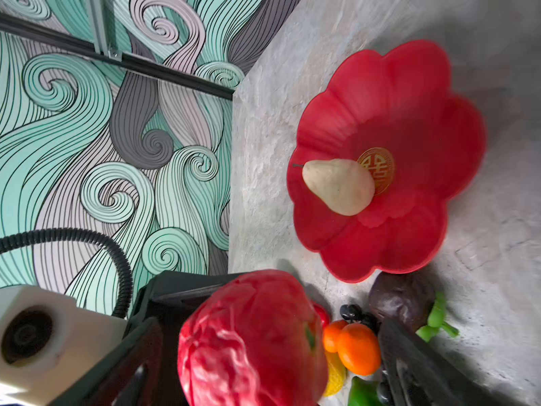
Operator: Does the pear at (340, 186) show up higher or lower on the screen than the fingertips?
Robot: higher
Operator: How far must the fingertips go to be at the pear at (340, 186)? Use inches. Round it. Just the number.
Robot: 8
